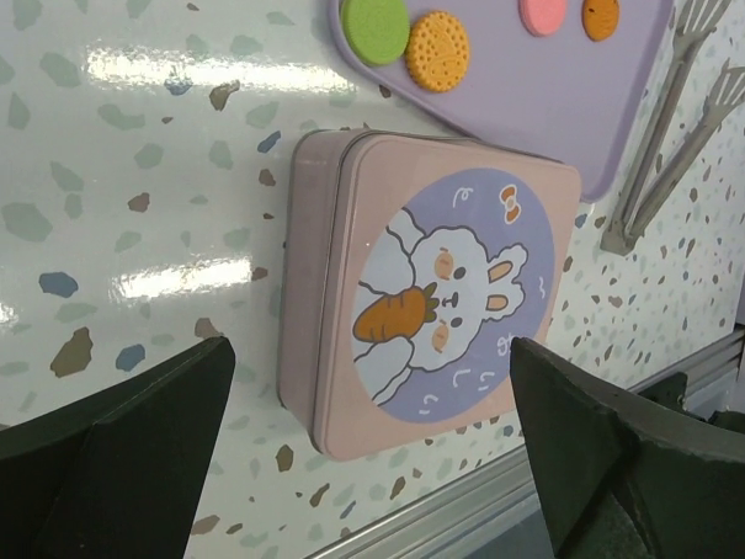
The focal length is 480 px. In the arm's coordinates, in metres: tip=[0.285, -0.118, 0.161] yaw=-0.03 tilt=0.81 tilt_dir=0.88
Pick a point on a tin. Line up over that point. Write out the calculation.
Tin: pixel (437, 288)
Where the gripper would land: (234, 258)
Gap right in the picture ~ 0.097 m
Gap up in the picture ~ -0.017 m
Picture right, in the arm's axes = (cos(yaw), sin(yaw)) = (cos(-0.03), sin(-0.03)) = (1.000, -0.030)
Picture up, in the arm's axes = (-sin(yaw), cos(yaw)) = (0.030, 1.000)
Move = gap right * picture right + gap up * picture up = 0.097 * (1.000, -0.030) + (-0.017) * (0.030, 1.000) = (0.096, -0.020) m
New position = tip + move = (0.285, -0.118) + (0.096, -0.020) = (0.381, -0.138) m
Distance to move = sqrt(0.096**2 + (-0.020)**2) = 0.098 m
Already lined up (within 0.02 m)? 0.098 >= 0.02, so no
